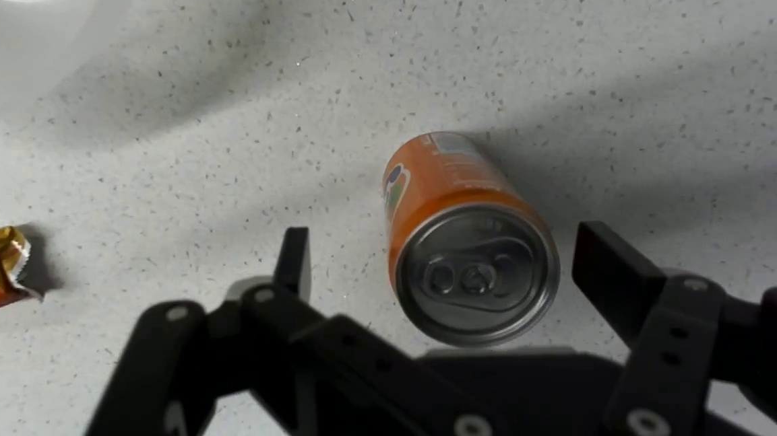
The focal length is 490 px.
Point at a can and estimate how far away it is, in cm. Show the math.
Position in the image: (472, 255)
Endpoints: (397, 297), (516, 192)
Apparent span = sqrt((516 - 397)^2 + (297 - 192)^2) = 159 px
True span ≈ 5.6 cm
Distance from the camera = focal length * true span / apparent span = 490 * 5.6 / 159 = 17.3 cm
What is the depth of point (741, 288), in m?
0.278
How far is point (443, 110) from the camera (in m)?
0.252
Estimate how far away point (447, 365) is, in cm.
9.5
